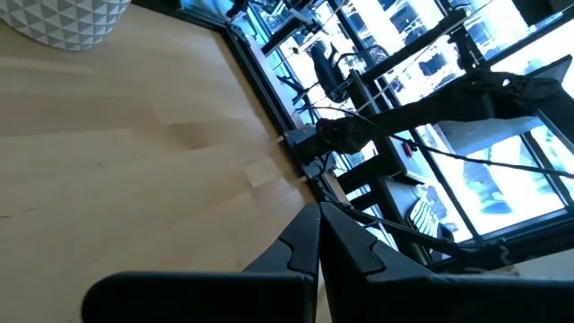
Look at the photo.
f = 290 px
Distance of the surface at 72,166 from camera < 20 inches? Yes.
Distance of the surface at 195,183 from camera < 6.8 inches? No.
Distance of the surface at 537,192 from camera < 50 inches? No.
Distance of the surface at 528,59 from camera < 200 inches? Yes.
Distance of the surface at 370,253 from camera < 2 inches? No.
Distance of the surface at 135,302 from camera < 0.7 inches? No.
